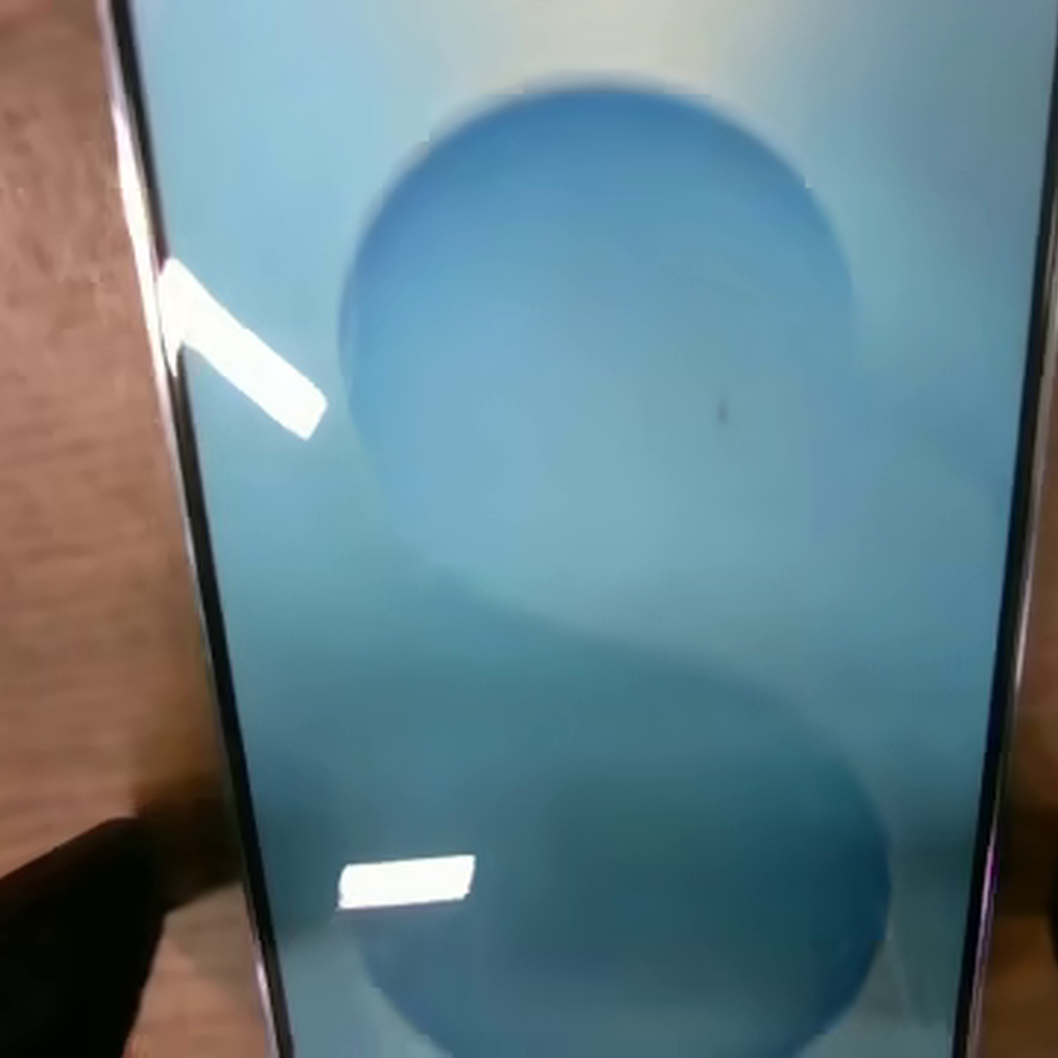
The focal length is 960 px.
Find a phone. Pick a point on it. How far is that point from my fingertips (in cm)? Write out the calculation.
Where the fingertips would meet: at (609, 869), depth ≈ 9.5 cm
Phone: at (601, 260), depth ≈ 7.7 cm
Forward = object depth − fingertip depth = 7.7 − 9.5 = -1.8 cm
Right of the fingertips ≈ 0.0 cm
Down from the fingertips ≈ -5.6 cm
Total distance = √(forward² + right² + down²) = √((-1.8)² + 0.0² + (-5.6)²) = 5.9 cm
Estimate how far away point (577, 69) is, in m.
0.073
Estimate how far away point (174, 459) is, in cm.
8.6
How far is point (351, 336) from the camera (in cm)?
8.0
